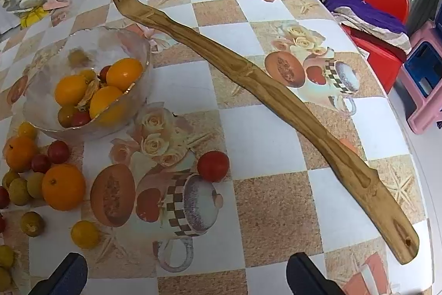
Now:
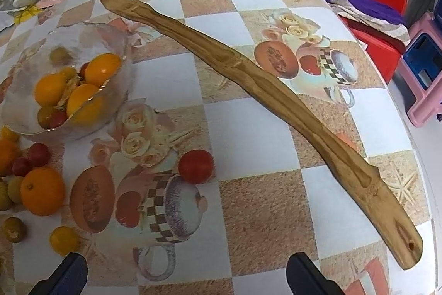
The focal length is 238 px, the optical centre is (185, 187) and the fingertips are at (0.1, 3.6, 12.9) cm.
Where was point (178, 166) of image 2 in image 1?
[197, 166]
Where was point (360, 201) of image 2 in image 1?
[361, 200]
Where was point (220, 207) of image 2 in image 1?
[235, 203]
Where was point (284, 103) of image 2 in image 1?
[292, 110]
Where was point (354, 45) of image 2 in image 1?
[357, 57]
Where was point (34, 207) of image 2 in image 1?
[56, 202]
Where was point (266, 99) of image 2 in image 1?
[276, 106]
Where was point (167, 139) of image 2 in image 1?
[185, 141]
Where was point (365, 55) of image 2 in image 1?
[367, 66]
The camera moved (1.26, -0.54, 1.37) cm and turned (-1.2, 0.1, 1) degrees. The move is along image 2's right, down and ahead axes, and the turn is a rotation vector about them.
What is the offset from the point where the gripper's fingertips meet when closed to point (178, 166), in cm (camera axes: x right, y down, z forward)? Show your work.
Same point in image 1: (197, 166)
Lens distortion: small
Without the rotation = (197, 166) rotated by (1.2, -0.1, -1) degrees = (196, 161)
Parallax in x = 196 - 178 = 18 px
Pixels from centre = 196 - 185 = 11 px
Depth = (focal length × move right - pixels from centre × move ahead) / parallax = (238 × 1.26 - 11 × 1.37) / 18 = (299.88 - 15.07) / 18 = 284.81 / 18 = 15.8 cm
Right of the camera = (x - centre x) × depth / focal length = (178 - 185) × 15.8 / 238 = -0.5 cm
Down from the camera = (y - centre y) × depth / focal length = (166 - 187) × 15.8 / 238 = -1.4 cm
Offset = (right, down, depth) - fingertips = (-0.5, -1.4, 15.8) - (0.1, 3.6, 12.9) = (-0.6, -5.0, 2.9) cm
Would the fingertips close on that exact spot? no
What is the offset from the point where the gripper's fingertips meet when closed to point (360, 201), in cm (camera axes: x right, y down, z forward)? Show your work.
Same point in image 1: (361, 200)
Lens distortion: too large to triangulate
Depth ≈ 13.6 cm
Right of the camera ≈ 12.5 cm
Down from the camera ≈ 1.0 cm
Offset = (right, down, depth) - fingertips = (12.5, 1.0, 13.6) - (0.1, 3.6, 12.9) = (12.4, -2.6, 0.7) cm
Would the fingertips close on that exact spot? no
